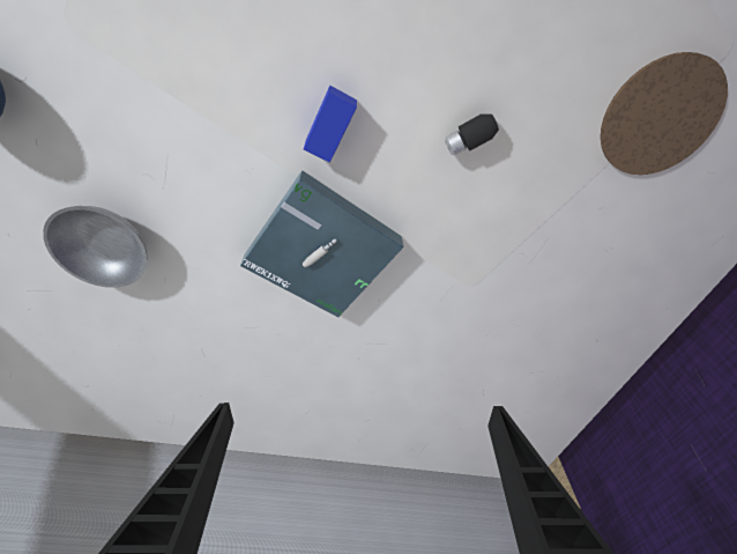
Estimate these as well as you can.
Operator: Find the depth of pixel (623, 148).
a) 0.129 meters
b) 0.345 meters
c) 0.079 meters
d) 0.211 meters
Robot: b
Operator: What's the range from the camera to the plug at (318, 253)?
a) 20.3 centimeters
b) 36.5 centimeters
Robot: b
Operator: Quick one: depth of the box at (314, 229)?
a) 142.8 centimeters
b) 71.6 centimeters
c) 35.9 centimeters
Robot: c
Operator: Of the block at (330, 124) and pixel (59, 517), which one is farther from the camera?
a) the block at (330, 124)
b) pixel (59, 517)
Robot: b
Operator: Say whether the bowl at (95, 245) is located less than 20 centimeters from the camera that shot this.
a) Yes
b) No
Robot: b
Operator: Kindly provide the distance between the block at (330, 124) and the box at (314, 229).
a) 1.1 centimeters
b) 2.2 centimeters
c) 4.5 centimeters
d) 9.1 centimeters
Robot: d
